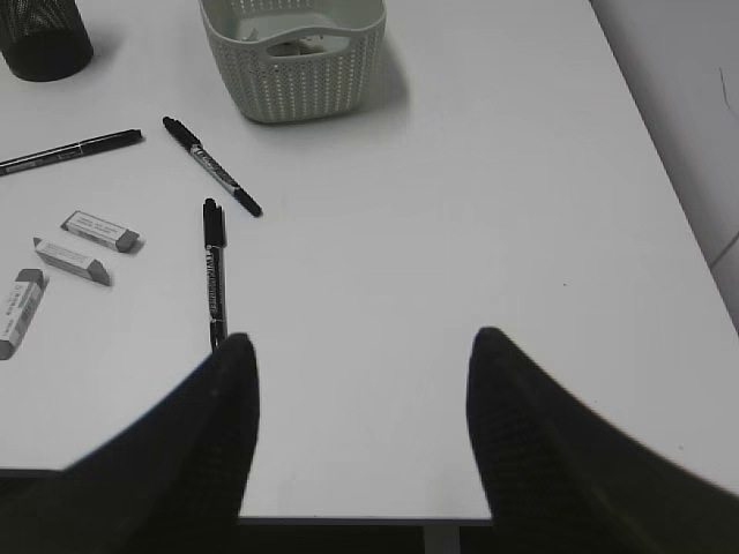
**Question:** Give the range difference of the spot at pixel [412, 25] relative to the spot at pixel [338, 419]. (Unit: centimeters) Number only.
**Answer:** 26.2

**Question:** The spot at pixel [550, 264] — depth? (Unit: centimeters) Number only.
**Answer:** 43.0

**Question:** Pick the nearer of the spot at pixel [534, 209] and the spot at pixel [289, 418].
**Answer:** spot at pixel [289, 418]

**Question:** Which is the more distant of the spot at pixel [303, 271] and the spot at pixel [576, 133]?
**Answer:** spot at pixel [576, 133]

